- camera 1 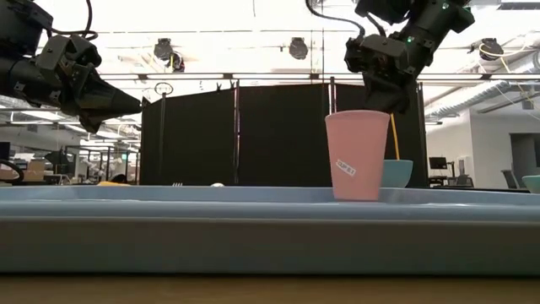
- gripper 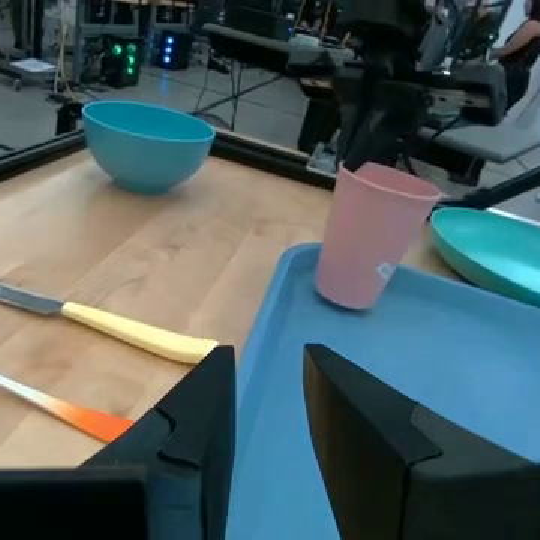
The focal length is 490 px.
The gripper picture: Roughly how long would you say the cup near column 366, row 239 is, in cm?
About 12.2 centimetres.
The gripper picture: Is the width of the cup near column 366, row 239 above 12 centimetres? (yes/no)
No.
